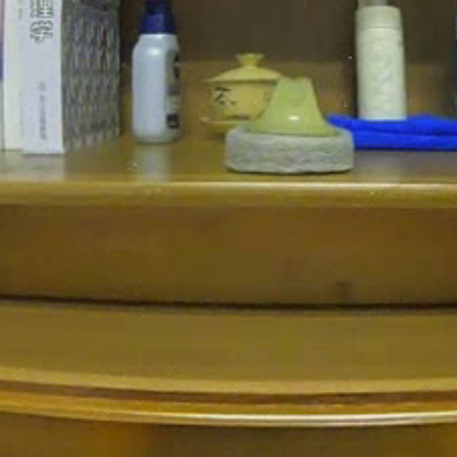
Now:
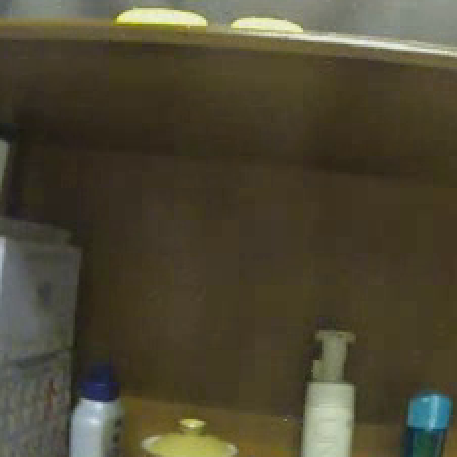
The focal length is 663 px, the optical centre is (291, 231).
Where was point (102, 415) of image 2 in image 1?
[162, 47]
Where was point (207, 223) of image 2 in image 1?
out of view
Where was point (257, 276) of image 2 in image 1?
out of view
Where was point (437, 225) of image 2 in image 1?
out of view
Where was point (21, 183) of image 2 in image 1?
out of view
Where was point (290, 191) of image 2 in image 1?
out of view
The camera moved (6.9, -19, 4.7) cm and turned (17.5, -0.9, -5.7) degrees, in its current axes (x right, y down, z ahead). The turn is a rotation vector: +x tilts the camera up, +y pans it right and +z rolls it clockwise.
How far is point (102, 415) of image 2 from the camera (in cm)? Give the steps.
Match in image 1: (162, 47)
Lens distortion: too large to triangulate
Depth ≈ 51.1 cm
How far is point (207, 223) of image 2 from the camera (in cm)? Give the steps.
Match in image 1: out of view, so can't triangulate
Depth ≈ 65.9 cm
